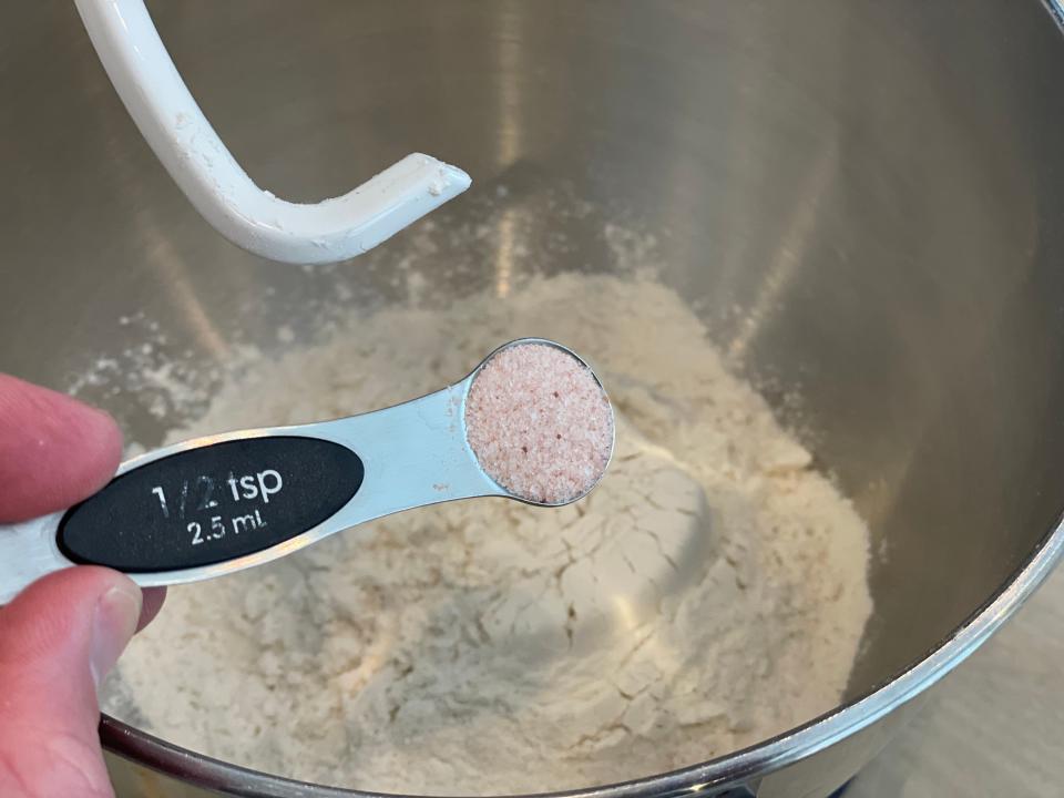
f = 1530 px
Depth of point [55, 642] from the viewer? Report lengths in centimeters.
Looks like 18cm.

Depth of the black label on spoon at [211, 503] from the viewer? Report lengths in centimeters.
Looks like 20cm.

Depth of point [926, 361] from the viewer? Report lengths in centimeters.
Looks like 27cm.

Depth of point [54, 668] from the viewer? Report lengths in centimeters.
Looks like 18cm.

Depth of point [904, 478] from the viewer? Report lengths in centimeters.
Looks like 27cm.

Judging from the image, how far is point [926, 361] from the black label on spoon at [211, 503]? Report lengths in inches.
About 5in, straight-line.

